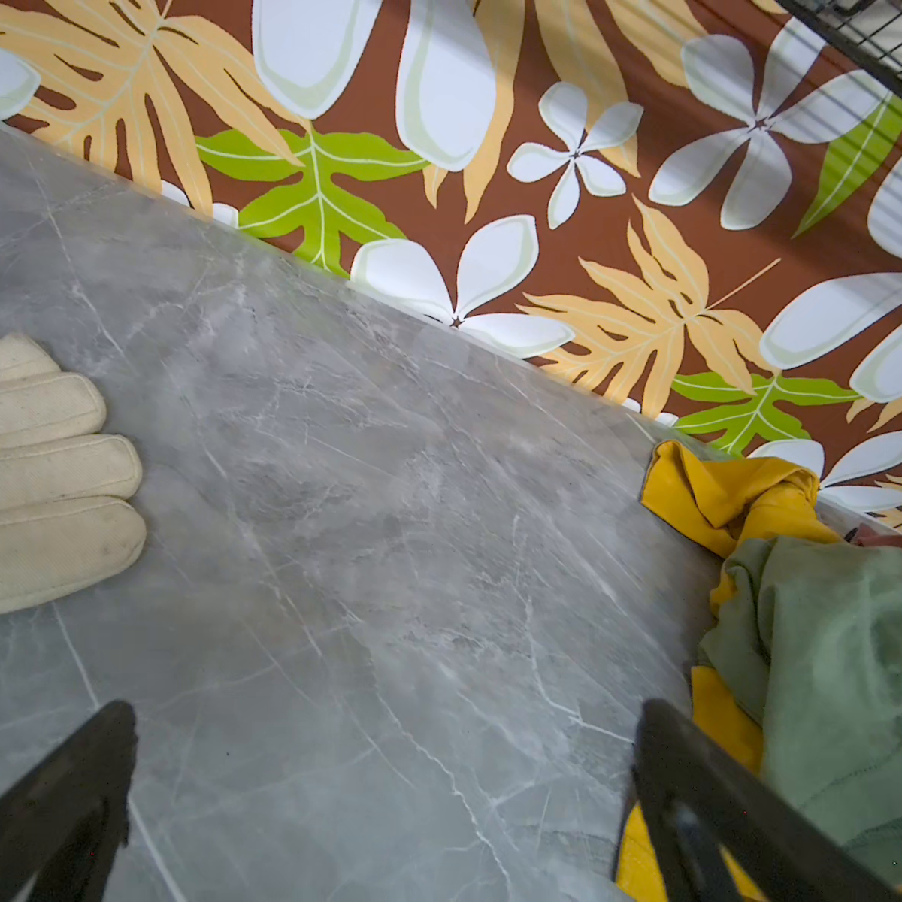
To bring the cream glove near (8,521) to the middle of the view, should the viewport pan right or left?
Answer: Left
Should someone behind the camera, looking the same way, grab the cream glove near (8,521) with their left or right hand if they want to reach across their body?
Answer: Right
